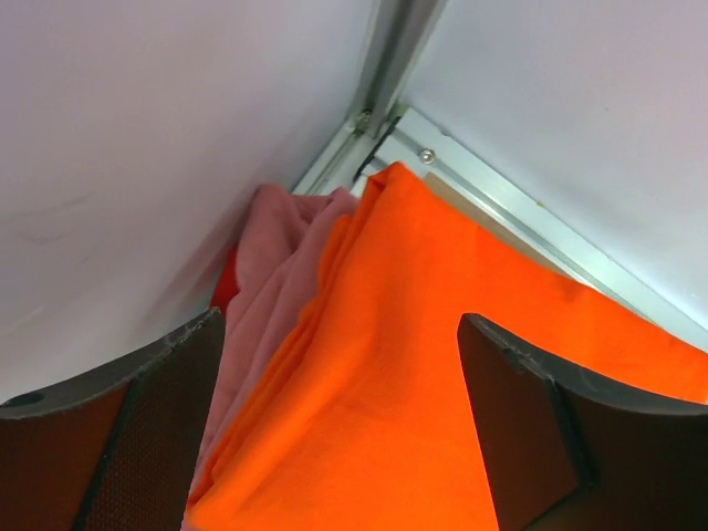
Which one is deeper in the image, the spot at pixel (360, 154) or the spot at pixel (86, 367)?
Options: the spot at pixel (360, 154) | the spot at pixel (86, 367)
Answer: the spot at pixel (360, 154)
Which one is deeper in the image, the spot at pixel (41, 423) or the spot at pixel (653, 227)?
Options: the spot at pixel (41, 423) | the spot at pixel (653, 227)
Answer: the spot at pixel (653, 227)
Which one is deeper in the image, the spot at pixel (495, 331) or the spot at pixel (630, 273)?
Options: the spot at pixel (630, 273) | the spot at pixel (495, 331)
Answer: the spot at pixel (630, 273)
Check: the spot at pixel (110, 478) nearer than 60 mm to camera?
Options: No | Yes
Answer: No
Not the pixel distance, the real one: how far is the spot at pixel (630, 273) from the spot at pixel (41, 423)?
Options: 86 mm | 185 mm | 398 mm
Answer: 398 mm
